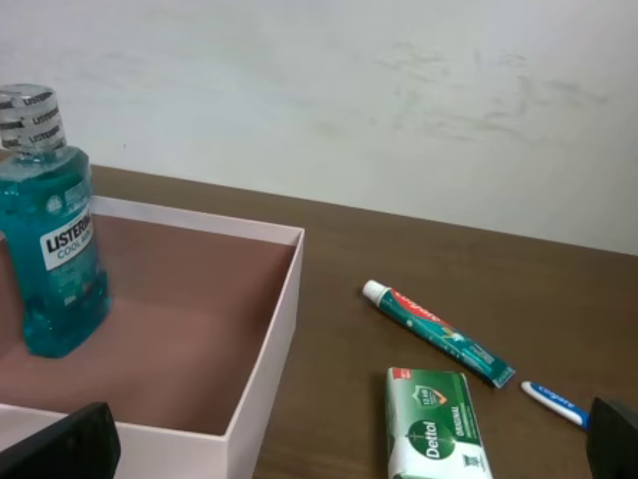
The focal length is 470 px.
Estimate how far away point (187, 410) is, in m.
0.302
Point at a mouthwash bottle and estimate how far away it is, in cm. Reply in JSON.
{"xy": [36, 189], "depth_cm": 26.6}
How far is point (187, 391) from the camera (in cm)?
31.6
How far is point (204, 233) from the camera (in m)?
0.348
